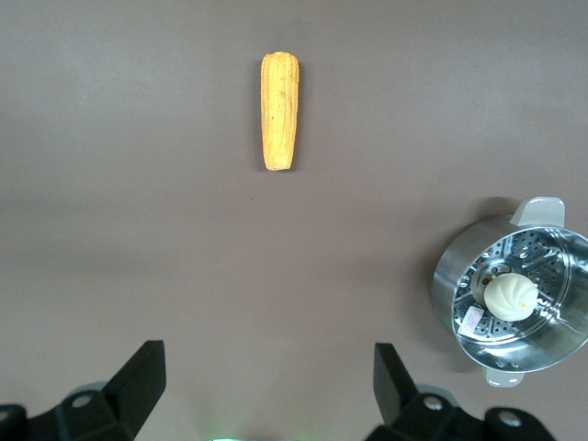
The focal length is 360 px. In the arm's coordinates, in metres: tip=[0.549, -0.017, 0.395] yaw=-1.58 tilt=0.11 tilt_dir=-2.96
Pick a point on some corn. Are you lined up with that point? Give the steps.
Corn: pixel (280, 71)
Where the gripper would land: (280, 202)
Gap right in the picture ≈ 0.003 m
Gap up in the picture ≈ 0.184 m
Picture right, in the arm's axes = (cos(yaw), sin(yaw)) = (cos(-1.58), sin(-1.58)) = (-0.009, -1.000)
Picture up, in the arm's axes = (-sin(yaw), cos(yaw)) = (1.000, -0.009)
Move = gap right × picture right + gap up × picture up = 0.003 × (-0.009, -1.000) + 0.184 × (1.000, -0.009) = (0.184, -0.005) m
Target = tip + move = (0.549, -0.017) + (0.184, -0.005) = (0.733, -0.022) m
Length of the move = √(0.184² + (-0.005)²) = 0.184 m
Lined up (within 0.02 m)? 0.184 ≥ 0.02, so no
